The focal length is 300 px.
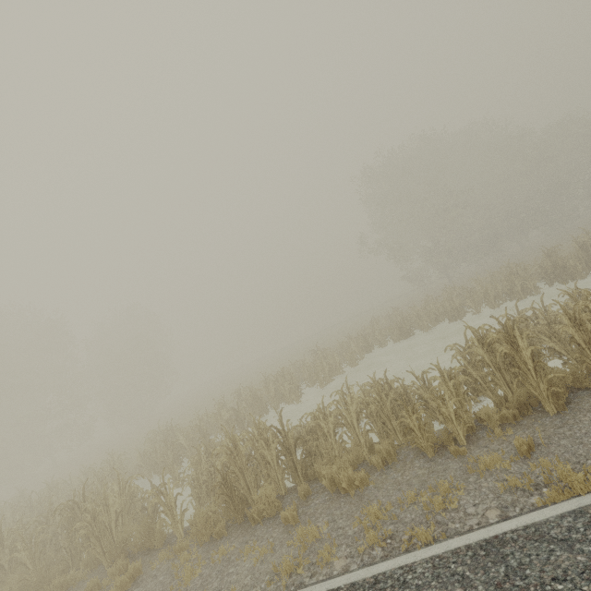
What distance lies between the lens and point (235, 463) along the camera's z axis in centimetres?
745

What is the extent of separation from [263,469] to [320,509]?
2.06 metres

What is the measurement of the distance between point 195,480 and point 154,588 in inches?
138

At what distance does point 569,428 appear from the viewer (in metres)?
5.11

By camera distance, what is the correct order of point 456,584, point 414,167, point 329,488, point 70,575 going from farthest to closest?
point 414,167, point 70,575, point 329,488, point 456,584

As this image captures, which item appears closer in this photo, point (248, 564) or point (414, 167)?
point (248, 564)

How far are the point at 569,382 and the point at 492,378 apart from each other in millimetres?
1390

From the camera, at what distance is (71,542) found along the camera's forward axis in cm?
857

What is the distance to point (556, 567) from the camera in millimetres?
3039

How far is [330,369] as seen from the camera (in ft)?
59.0

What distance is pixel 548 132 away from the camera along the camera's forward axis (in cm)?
3278

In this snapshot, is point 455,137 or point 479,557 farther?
point 455,137

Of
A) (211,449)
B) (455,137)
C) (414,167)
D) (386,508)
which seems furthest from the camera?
(455,137)

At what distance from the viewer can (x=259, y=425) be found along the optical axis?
8039 mm

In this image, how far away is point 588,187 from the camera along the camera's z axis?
31391 millimetres

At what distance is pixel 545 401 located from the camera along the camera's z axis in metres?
5.63

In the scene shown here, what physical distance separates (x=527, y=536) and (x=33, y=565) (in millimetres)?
11680

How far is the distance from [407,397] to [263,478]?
4.42m

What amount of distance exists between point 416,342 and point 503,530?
1639cm

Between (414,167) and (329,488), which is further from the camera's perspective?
(414,167)
